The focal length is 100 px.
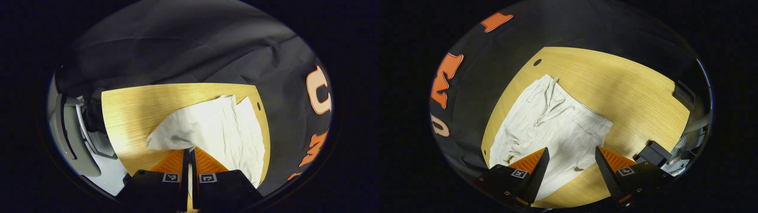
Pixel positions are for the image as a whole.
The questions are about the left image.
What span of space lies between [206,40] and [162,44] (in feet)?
0.718

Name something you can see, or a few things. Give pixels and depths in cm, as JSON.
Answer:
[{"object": "trousers", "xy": [216, 124], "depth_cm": 19.8}]

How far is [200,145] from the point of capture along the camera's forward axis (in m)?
0.159

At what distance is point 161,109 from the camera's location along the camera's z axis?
0.151 meters

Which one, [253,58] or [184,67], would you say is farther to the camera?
[184,67]

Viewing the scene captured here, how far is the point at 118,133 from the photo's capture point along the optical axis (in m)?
0.105

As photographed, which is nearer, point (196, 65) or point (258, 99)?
point (258, 99)

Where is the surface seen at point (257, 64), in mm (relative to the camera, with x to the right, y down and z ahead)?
(408, -301, 395)

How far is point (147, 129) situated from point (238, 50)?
608 millimetres

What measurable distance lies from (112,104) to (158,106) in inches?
3.09

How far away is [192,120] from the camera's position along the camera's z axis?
170 millimetres

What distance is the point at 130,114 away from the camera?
123mm

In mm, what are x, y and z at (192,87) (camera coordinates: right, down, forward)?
(7, -51, 197)

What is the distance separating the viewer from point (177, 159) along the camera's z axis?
97 mm

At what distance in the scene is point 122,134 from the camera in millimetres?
108

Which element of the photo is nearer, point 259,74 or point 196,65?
point 259,74

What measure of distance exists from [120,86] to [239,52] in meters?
0.815

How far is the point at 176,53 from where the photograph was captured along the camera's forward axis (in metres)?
0.442
